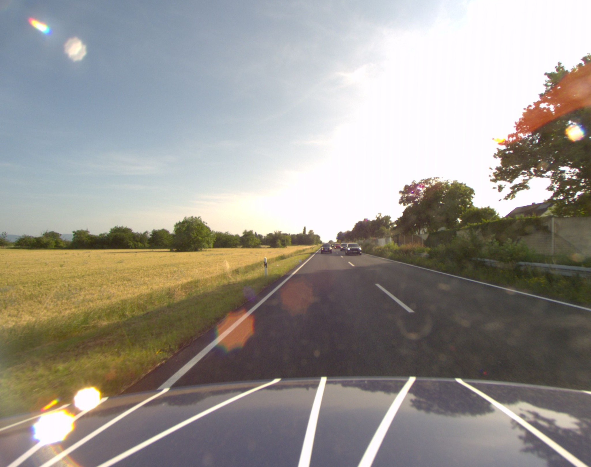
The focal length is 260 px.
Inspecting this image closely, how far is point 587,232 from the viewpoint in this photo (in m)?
17.0

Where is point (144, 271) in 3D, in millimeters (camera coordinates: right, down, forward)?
(-11183, 2958, 21095)

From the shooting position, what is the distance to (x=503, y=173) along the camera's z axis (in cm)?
2452

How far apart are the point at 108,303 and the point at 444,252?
1568 cm

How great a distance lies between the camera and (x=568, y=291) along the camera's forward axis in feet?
21.1

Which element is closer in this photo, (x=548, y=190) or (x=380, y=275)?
(x=380, y=275)

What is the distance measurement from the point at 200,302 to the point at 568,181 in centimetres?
2868

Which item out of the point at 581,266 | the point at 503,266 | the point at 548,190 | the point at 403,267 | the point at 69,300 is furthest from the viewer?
the point at 548,190

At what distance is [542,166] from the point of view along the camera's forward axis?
64.5 ft

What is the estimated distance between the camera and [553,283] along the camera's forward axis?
699cm

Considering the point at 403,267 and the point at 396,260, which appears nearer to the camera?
the point at 403,267

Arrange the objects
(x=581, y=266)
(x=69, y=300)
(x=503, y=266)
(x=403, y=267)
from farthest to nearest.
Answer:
(x=403, y=267) → (x=69, y=300) → (x=503, y=266) → (x=581, y=266)

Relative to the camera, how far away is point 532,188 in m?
22.1

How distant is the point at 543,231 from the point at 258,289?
84.6 ft

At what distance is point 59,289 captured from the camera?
13.4m

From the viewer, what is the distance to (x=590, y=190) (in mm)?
21269

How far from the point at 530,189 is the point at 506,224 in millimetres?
4550

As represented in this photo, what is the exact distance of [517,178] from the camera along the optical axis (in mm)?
21905

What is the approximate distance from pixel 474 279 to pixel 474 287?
1.93m

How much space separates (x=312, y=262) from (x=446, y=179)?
46.3m

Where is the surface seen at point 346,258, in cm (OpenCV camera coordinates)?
(551, 265, 2695)

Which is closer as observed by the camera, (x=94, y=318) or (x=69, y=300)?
(x=94, y=318)

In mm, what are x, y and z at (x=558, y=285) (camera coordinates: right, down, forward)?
(7453, 1472, 6556)
